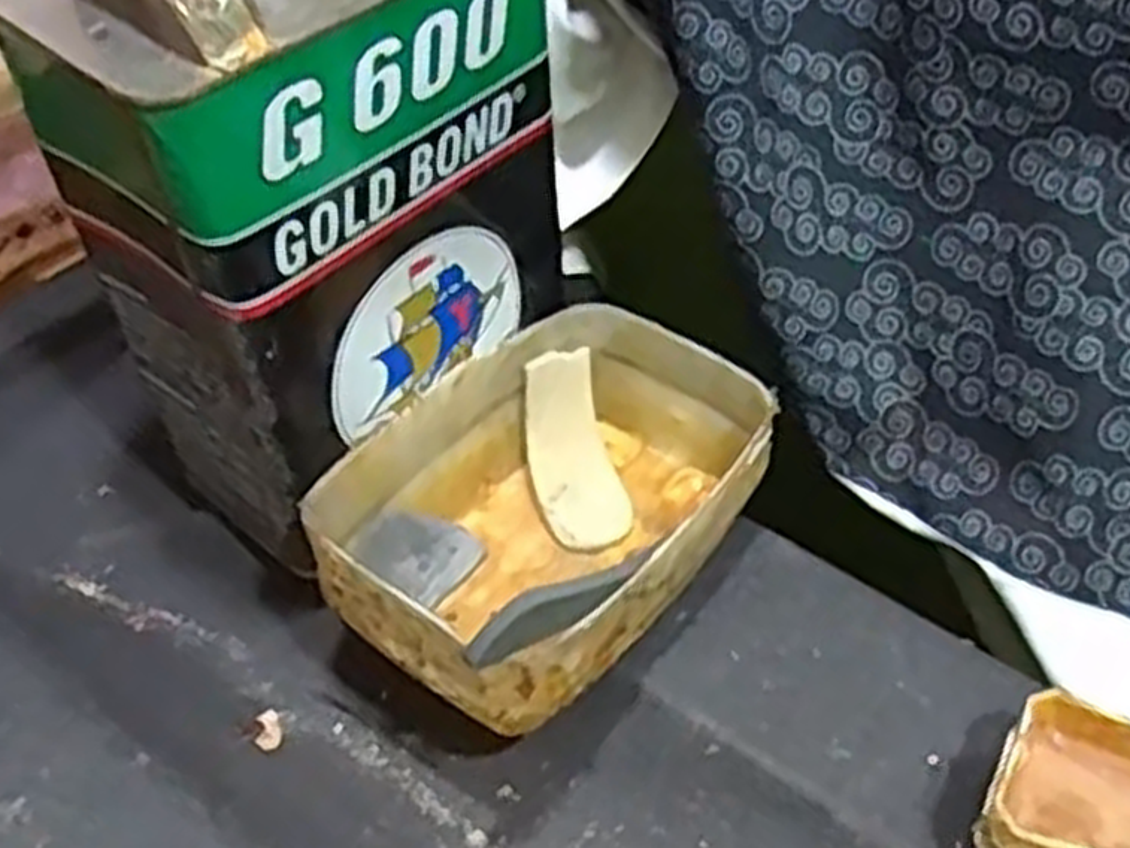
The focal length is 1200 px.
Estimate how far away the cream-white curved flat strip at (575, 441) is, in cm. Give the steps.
Edges: (544, 353), (598, 549)
Real size ≈ 9.2 cm
Size in pixels = sqrt((598 - 544)^2 + (549 - 353)^2) = 203 px
Depth = focal length * real size / size in pixels = 1200 * 9.2 / 203 = 54.4 cm
